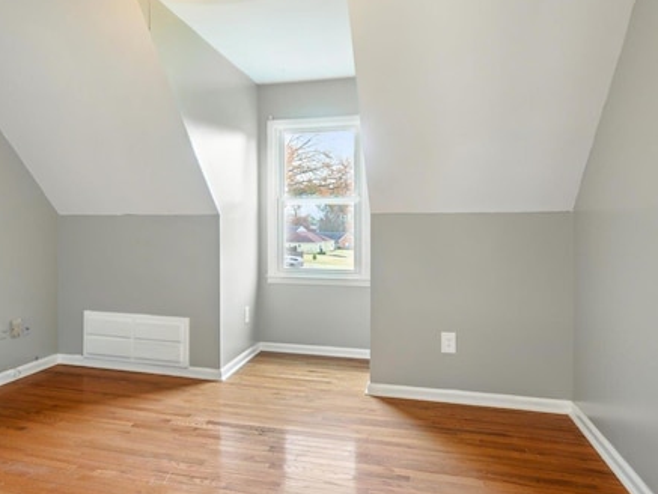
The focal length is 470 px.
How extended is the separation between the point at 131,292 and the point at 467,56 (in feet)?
9.28

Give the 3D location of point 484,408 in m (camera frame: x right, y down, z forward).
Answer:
(0.95, 1.01, 3.12)

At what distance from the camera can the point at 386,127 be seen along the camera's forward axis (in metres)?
2.72

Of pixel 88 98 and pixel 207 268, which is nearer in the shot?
pixel 88 98

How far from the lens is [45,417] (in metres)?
2.65

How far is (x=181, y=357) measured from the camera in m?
3.44

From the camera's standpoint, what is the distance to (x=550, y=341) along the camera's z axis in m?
3.08

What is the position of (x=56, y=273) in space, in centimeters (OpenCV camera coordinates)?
(-224, 22, 363)

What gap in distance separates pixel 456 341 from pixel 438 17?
195 centimetres

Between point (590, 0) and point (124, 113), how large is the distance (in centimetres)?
253

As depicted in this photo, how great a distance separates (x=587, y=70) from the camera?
237cm

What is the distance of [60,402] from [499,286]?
289 cm

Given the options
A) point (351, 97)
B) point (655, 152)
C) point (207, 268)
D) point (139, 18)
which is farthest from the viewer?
point (351, 97)

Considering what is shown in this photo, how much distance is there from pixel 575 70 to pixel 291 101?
7.73 feet

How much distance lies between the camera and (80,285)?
3.62 metres

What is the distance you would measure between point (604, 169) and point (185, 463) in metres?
2.51

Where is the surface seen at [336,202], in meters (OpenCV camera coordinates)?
(0.05, -0.40, 4.16)

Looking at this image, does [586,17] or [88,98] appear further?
[88,98]

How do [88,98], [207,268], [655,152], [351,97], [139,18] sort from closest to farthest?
1. [655,152]
2. [139,18]
3. [88,98]
4. [207,268]
5. [351,97]

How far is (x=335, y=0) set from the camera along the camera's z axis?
2.52 metres

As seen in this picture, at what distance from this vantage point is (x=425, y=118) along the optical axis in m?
2.66

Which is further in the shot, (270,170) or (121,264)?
(270,170)

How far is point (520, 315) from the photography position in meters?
3.11
